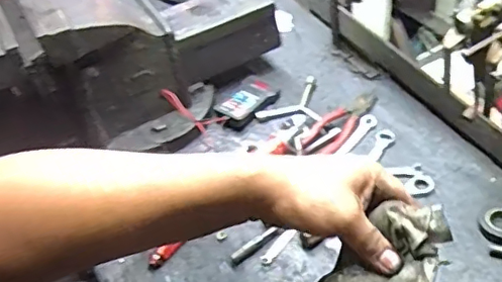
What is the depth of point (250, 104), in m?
0.991
